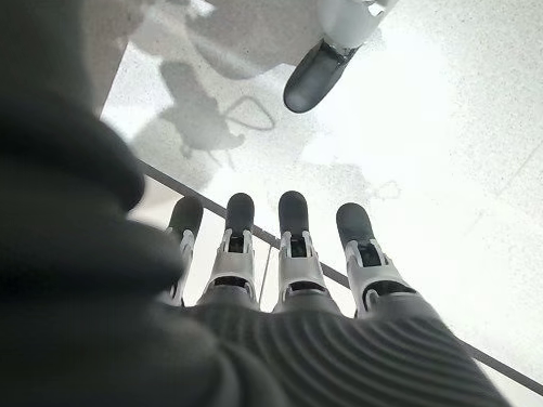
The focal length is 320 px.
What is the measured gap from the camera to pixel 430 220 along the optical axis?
2.016ft

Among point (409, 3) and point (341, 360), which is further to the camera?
point (409, 3)

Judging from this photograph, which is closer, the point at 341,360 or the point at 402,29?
the point at 341,360

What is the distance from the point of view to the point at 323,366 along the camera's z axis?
64 millimetres

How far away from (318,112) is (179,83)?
0.25 metres

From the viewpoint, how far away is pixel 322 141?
58.9 cm

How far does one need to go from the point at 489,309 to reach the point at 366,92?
0.46 m

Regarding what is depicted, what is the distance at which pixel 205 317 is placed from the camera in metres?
0.08

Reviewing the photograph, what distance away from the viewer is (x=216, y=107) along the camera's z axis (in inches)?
22.74

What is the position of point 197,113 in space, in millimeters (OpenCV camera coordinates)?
(-135, -166, 581)

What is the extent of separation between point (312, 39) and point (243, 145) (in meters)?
0.21

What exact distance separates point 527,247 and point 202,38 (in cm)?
68.0

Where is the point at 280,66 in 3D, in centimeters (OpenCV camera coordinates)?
(1.3, -23.4, 55.7)

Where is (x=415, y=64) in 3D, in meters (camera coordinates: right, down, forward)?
(0.232, -0.227, 0.555)

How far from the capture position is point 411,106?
571 millimetres

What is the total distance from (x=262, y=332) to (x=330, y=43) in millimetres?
502

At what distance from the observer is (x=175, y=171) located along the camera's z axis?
0.60 metres

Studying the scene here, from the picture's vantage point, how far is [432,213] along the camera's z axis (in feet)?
2.01

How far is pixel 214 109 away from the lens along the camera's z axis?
57.8cm

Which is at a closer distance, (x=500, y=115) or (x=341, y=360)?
(x=341, y=360)

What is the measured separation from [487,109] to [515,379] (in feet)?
1.64
